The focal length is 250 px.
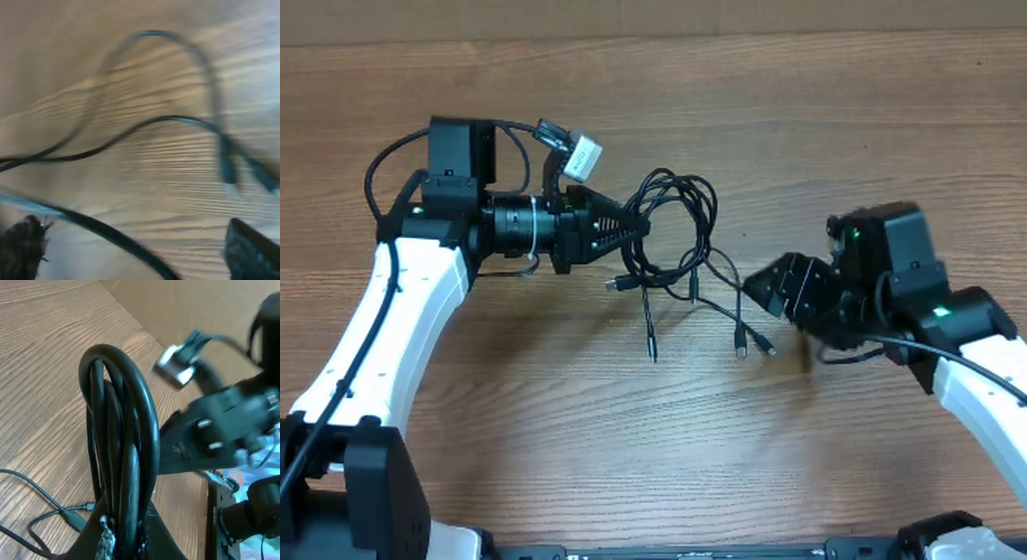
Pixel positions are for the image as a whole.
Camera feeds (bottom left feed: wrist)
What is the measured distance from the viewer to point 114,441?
0.082 m

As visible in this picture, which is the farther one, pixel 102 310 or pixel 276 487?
pixel 102 310

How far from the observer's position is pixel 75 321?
1.954 feet

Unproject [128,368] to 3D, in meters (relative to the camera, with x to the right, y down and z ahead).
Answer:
(-0.004, -0.016, 0.078)

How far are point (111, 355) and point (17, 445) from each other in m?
0.293

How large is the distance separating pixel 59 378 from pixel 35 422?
11.8 centimetres

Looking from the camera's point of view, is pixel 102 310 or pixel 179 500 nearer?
pixel 179 500

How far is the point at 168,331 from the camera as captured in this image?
0.871 m

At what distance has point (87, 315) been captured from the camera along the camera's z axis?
65.2 cm

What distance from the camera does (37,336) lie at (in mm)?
472

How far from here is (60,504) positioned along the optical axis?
12.71 inches

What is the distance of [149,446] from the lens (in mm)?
75

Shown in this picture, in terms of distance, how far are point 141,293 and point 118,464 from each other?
0.861m

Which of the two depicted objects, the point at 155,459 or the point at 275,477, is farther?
the point at 275,477

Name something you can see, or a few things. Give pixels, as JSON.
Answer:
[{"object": "looped cables", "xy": [124, 428]}]

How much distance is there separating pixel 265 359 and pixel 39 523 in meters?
0.301

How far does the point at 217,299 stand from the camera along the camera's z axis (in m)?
0.784

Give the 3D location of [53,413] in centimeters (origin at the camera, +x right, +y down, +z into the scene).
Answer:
(-13.7, -1.1, 39.9)
